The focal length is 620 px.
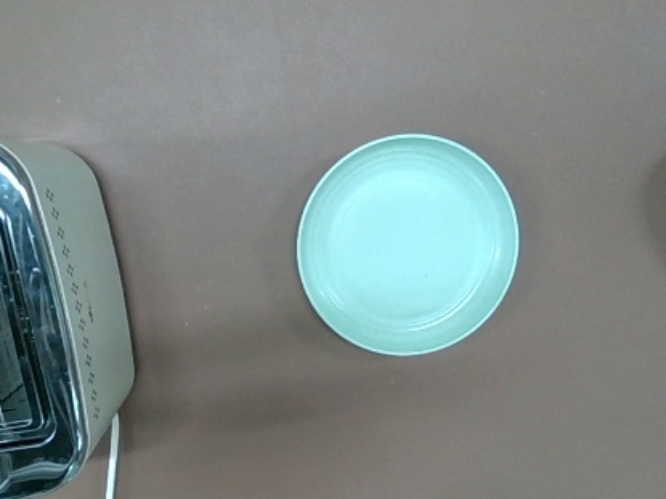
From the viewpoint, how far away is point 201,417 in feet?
1.926

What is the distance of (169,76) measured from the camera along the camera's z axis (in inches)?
21.54

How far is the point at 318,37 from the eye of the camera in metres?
0.558

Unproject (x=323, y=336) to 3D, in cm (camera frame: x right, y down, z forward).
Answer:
(-1.0, 8.3, 59.1)

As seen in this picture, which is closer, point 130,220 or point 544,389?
point 130,220

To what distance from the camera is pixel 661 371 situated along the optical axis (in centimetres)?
63.1

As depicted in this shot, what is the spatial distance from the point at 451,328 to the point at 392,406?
3.81 inches

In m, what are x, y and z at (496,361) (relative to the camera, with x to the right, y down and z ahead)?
(0.157, 0.109, 0.612)

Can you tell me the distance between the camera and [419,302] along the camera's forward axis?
1.940 ft

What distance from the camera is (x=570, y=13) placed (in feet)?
1.904

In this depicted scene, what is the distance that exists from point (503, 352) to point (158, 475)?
359 mm

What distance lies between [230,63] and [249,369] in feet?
0.922

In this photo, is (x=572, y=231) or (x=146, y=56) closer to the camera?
(x=146, y=56)

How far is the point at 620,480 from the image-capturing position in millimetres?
641

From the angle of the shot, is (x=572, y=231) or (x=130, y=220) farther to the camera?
(x=572, y=231)

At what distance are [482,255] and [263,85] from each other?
0.251m

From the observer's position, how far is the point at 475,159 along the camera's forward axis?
565mm

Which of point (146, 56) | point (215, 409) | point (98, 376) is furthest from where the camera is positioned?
point (215, 409)

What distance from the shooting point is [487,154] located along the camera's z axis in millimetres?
587

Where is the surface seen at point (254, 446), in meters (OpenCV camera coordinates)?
(-0.078, 0.194, 0.596)

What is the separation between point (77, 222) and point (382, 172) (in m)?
0.268

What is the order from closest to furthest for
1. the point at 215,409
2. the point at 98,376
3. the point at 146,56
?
1. the point at 98,376
2. the point at 146,56
3. the point at 215,409

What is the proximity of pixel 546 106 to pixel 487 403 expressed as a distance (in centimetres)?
28.2
